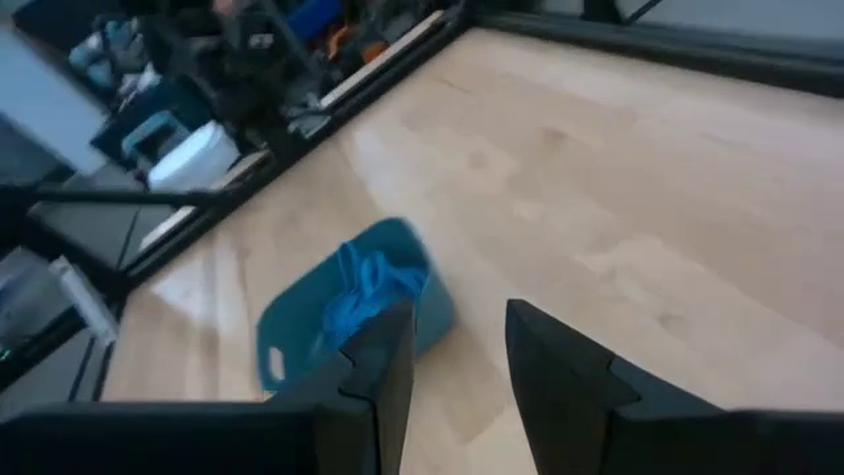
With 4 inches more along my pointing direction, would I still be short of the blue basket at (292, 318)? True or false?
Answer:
True
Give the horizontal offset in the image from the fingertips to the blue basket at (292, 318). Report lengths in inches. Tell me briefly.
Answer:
Just about 4.9 inches left.
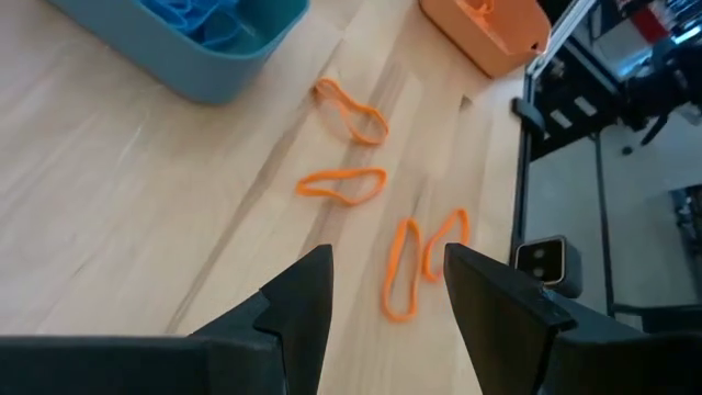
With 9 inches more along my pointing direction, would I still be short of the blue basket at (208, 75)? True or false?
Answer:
False
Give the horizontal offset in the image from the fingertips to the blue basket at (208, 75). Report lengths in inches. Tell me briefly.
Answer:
Just about 3.5 inches left.
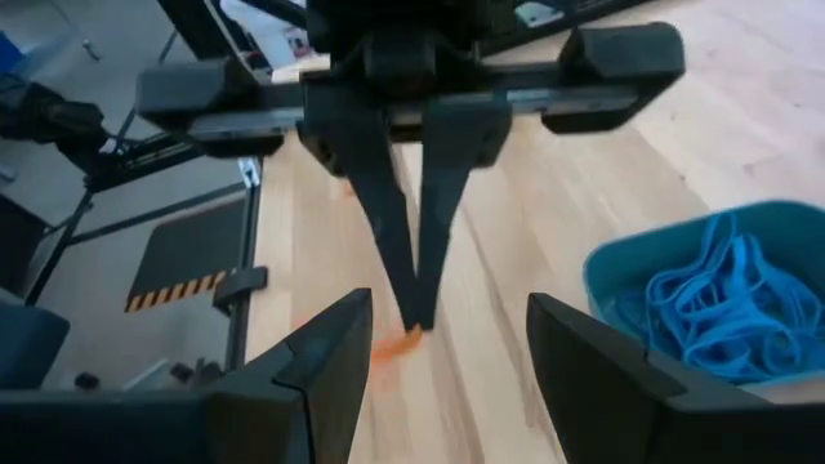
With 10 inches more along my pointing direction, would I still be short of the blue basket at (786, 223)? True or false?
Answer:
False
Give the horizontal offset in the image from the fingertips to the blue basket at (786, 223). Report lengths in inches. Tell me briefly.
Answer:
Just about 9.0 inches right.
